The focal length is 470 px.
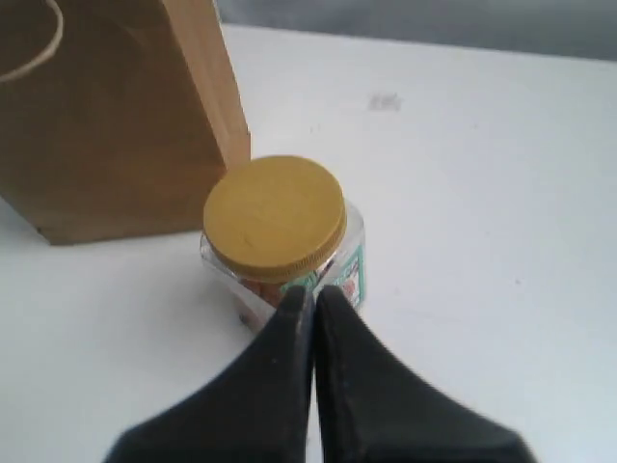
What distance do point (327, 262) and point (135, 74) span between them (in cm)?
19.1

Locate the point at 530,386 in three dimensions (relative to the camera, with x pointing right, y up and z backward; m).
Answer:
(0.176, -0.137, -0.379)

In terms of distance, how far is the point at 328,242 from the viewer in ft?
0.961

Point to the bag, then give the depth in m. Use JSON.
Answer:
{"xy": [117, 116], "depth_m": 0.370}

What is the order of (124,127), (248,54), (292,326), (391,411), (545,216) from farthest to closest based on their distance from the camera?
(248,54) > (545,216) > (124,127) > (292,326) > (391,411)

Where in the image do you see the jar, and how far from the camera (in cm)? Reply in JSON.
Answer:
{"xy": [281, 236], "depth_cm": 29.5}

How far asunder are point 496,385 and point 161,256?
0.335 metres

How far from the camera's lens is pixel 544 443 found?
13.98 inches

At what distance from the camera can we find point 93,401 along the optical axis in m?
0.411

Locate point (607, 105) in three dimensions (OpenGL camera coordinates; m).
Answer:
(0.344, 0.122, -0.549)

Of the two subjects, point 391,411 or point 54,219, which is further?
point 54,219

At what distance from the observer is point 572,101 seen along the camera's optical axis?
0.559m

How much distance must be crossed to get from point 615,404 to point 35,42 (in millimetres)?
490

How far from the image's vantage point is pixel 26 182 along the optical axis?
42.5 centimetres

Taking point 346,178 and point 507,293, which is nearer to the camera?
point 507,293

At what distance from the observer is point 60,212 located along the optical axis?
465 millimetres

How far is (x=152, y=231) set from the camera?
498 mm

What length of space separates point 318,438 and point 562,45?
62.8 centimetres

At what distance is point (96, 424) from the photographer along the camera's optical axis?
399mm
